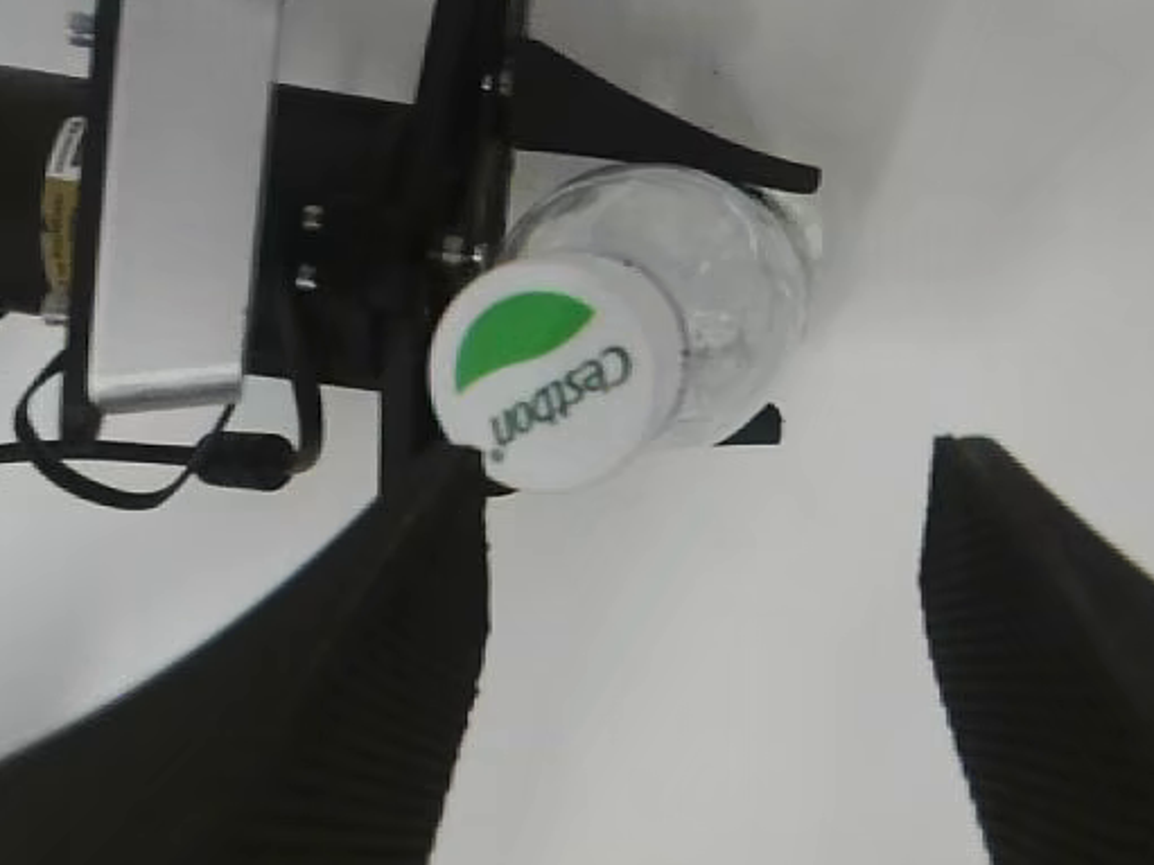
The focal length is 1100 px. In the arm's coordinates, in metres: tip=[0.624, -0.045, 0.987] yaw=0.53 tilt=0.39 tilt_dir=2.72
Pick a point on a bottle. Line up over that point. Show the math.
Bottle: pixel (635, 319)
Going straight down, the gripper lands at: (855, 306)
Gap right in the picture: about -0.012 m
Gap up in the picture: about 0.021 m
Picture right, in the arm's axes = (cos(yaw), sin(yaw)) = (cos(0.53), sin(0.53)) = (0.863, 0.506)
Picture up, in the arm's axes = (-sin(yaw), cos(yaw)) = (-0.506, 0.863)
Move = gap right * picture right + gap up * picture up = -0.012 * (0.863, 0.506) + 0.021 * (-0.506, 0.863) = (-0.021, 0.012) m
Goal = tip + move = (0.624, -0.045) + (-0.021, 0.012) = (0.603, -0.033) m
Length of the move = sqrt((-0.021)^2 + 0.012^2) = 0.024 m
Lined up already (within 0.02 m)? 0.024 >= 0.02, so no
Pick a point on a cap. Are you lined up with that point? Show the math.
Cap: pixel (556, 364)
Going straight down, the gripper lands at: (855, 306)
Gap right in the picture: about -0.021 m
Gap up in the picture: about 0.015 m (measured in the arm's xy plane; from this camera angle, the point appears below the landing spot)
Picture right, in the arm's axes = (cos(yaw), sin(yaw)) = (cos(0.53), sin(0.53)) = (0.863, 0.506)
Picture up, in the arm's axes = (-sin(yaw), cos(yaw)) = (-0.506, 0.863)
Move = gap right * picture right + gap up * picture up = -0.021 * (0.863, 0.506) + 0.015 * (-0.506, 0.863) = (-0.026, 0.002) m
Goal = tip + move = (0.624, -0.045) + (-0.026, 0.002) = (0.598, -0.043) m
Length of the move = sqrt((-0.026)^2 + 0.002^2) = 0.026 m
Lined up (within 0.02 m)? 0.026 >= 0.02, so no
